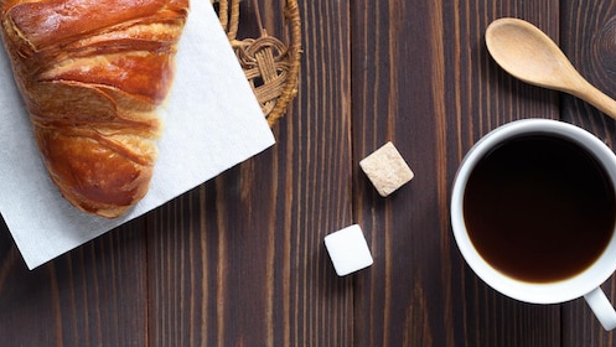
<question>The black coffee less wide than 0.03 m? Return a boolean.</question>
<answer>false</answer>
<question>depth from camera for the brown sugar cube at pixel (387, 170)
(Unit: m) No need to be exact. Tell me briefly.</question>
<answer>It's 0.59 m away.</answer>
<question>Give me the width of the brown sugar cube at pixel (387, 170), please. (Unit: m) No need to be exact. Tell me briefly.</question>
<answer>Something like 0.02 m.</answer>
